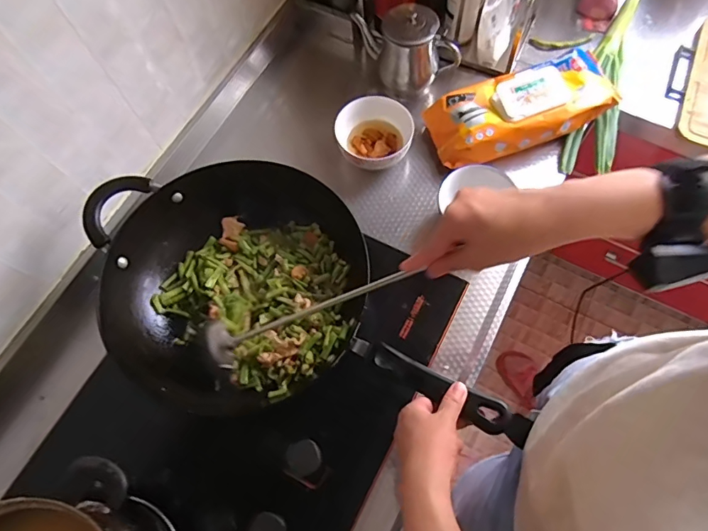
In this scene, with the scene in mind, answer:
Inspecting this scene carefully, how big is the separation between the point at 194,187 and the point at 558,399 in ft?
1.688

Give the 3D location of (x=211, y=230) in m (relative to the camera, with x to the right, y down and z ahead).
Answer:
(-0.203, -0.050, 0.669)

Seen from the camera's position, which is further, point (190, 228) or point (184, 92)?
point (184, 92)

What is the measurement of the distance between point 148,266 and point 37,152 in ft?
0.604

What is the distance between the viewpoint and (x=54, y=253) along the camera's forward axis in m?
0.678

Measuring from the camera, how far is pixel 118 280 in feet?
1.950

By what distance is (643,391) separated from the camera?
286 mm

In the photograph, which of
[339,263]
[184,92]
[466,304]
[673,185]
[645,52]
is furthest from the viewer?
[645,52]

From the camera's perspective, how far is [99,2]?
1.896ft

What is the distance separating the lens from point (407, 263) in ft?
1.513

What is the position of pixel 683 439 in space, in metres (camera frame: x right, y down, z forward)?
(0.170, 0.089, 0.231)

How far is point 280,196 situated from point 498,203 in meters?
0.353

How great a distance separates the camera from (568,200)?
359mm

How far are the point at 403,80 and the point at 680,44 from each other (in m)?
0.590

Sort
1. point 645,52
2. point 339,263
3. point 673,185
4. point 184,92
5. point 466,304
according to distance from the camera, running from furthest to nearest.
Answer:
point 645,52 > point 184,92 > point 466,304 > point 339,263 > point 673,185

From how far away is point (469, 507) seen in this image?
58.2 cm

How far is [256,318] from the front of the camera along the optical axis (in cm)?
60.1

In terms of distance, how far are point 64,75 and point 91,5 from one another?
89 mm

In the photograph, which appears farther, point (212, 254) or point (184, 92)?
point (184, 92)

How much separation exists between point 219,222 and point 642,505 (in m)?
0.581

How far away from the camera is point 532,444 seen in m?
0.431

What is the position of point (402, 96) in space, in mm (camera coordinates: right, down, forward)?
(89, -304, 837)

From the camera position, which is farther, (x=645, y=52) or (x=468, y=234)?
(x=645, y=52)
